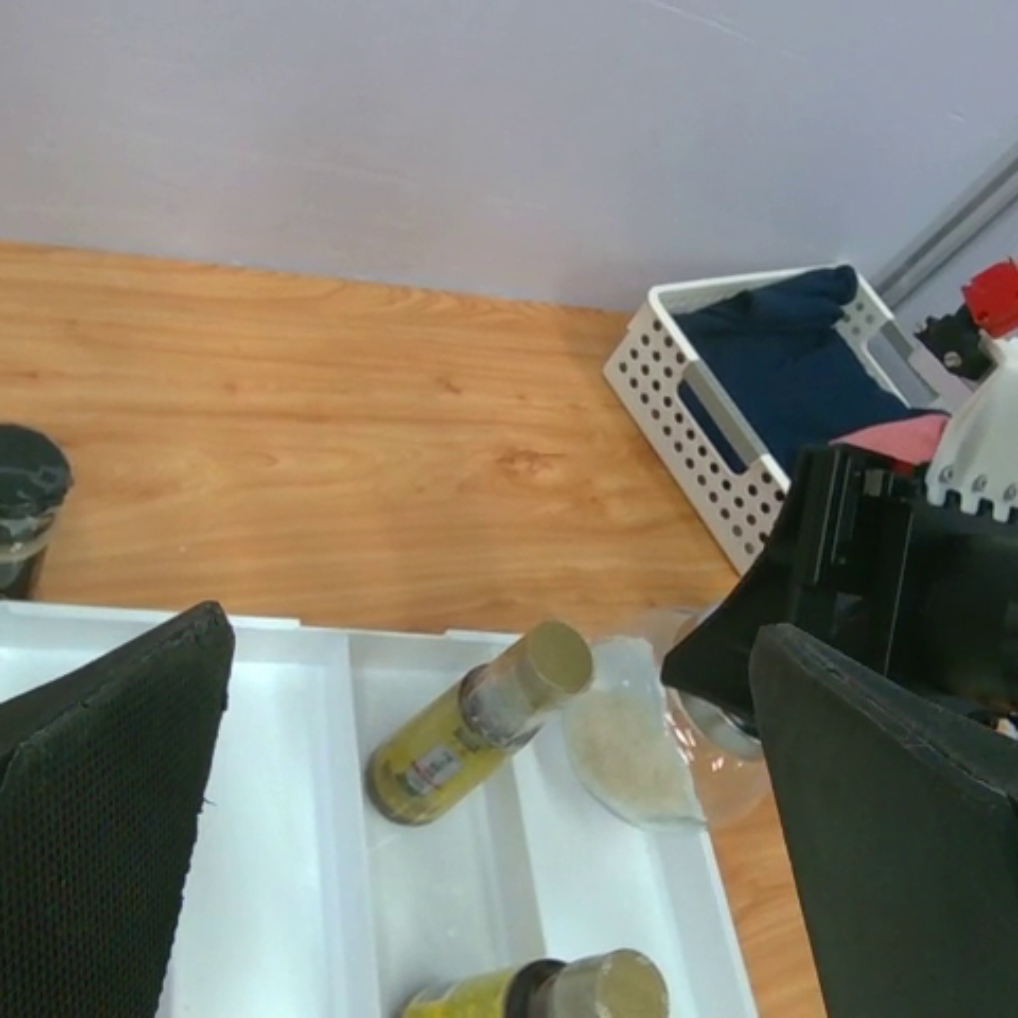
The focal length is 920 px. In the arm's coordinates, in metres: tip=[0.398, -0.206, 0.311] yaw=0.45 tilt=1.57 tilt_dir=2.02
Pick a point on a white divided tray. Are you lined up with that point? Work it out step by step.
White divided tray: pixel (348, 910)
Spot straight below the gripper: (166, 994)
Error right in the picture ~ 0.067 m
Error up in the picture ~ 0.039 m
Picture right, in the arm's axes = (cos(yaw), sin(yaw)) = (cos(0.45), sin(0.45)) = (0.900, 0.435)
Picture up, in the arm's axes = (-sin(yaw), cos(yaw)) = (-0.435, 0.900)
Move = error right * picture right + error up * picture up = 0.067 * (0.900, 0.435) + 0.039 * (-0.435, 0.900) = (0.043, 0.064) m
Goal = tip + move = (0.398, -0.206) + (0.043, 0.064) = (0.441, -0.142) m
Distance to move = sqrt(0.043**2 + 0.064**2) = 0.077 m
Lined up (within 0.02 m)? 0.077 >= 0.02, so no
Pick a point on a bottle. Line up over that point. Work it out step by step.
Bottle: pixel (429, 764)
Spot straight below the gripper: (166, 994)
Error right in the picture ~ 0.077 m
Error up in the picture ~ 0.086 m
Picture right, in the arm's axes = (cos(yaw), sin(yaw)) = (cos(0.45), sin(0.45)) = (0.900, 0.435)
Picture up, in the arm's axes = (-sin(yaw), cos(yaw)) = (-0.435, 0.900)
Move = error right * picture right + error up * picture up = 0.077 * (0.900, 0.435) + 0.086 * (-0.435, 0.900) = (0.032, 0.111) m
Goal = tip + move = (0.398, -0.206) + (0.032, 0.111) = (0.430, -0.095) m
Distance to move = sqrt(0.032**2 + 0.111**2) = 0.116 m
Lined up already (within 0.02 m)? 0.116 >= 0.02, so no
